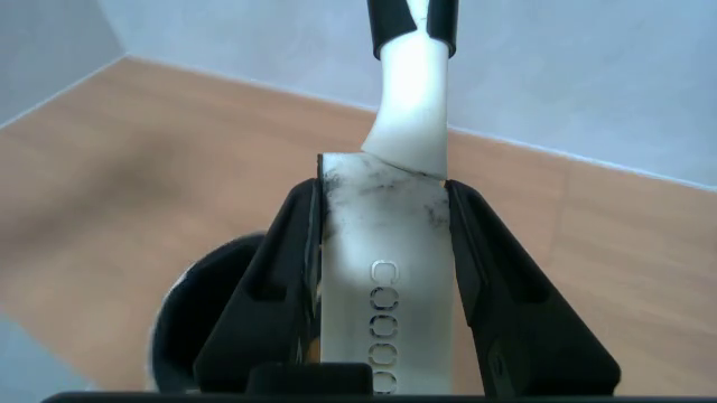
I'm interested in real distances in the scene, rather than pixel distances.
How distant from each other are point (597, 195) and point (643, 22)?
0.251 metres

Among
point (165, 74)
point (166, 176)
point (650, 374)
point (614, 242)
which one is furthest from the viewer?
point (165, 74)

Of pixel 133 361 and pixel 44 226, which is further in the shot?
pixel 44 226

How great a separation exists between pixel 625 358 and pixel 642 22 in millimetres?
400

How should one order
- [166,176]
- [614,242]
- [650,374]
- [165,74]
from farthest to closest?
[165,74], [166,176], [614,242], [650,374]

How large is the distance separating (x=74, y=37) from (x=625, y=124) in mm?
1153

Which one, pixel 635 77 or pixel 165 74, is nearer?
pixel 635 77

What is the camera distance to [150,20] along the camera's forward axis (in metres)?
0.877

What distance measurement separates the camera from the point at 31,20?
79.8 cm

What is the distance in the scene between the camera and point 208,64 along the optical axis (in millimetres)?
886

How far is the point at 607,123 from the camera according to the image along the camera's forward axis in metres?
0.542

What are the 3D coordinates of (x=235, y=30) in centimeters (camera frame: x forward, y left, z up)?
(76.6, 25.5, 35.8)

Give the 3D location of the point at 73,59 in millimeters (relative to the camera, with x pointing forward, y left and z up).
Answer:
(883, 688, 343)

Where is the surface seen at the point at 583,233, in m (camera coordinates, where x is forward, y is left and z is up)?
(0.543, -0.334, -0.047)

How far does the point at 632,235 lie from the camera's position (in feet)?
1.757

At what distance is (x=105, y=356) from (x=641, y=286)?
0.697 metres

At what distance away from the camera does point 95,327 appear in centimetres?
49.2

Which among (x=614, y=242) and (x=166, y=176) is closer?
(x=614, y=242)

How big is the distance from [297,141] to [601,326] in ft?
1.928

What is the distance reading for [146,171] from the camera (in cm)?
71.9

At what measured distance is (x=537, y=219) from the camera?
562mm

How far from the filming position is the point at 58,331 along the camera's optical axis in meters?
0.491

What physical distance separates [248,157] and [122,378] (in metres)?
0.422
